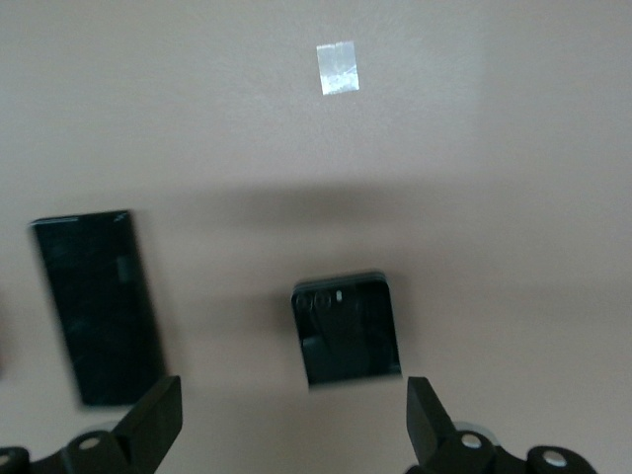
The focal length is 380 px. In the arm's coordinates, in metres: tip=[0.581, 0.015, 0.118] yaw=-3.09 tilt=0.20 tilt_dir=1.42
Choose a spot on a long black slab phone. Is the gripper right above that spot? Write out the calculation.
Long black slab phone: pixel (98, 305)
Where the gripper would land: (309, 289)
Gap right in the picture ~ -0.162 m
Gap up in the picture ~ -0.018 m
Picture right, in the arm's axes = (cos(yaw), sin(yaw)) = (cos(-3.09), sin(-3.09)) = (-0.999, -0.052)
Picture up, in the arm's axes = (-sin(yaw), cos(yaw)) = (0.052, -0.999)
Move = gap right * picture right + gap up * picture up = -0.162 * (-0.999, -0.052) + (-0.018) * (0.052, -0.999) = (0.161, 0.026) m
Goal = tip + move = (0.581, 0.015) + (0.161, 0.026) = (0.742, 0.041) m
Distance to move = sqrt(0.161**2 + 0.026**2) = 0.163 m
Lined up (within 0.02 m)? 0.163 >= 0.02, so no
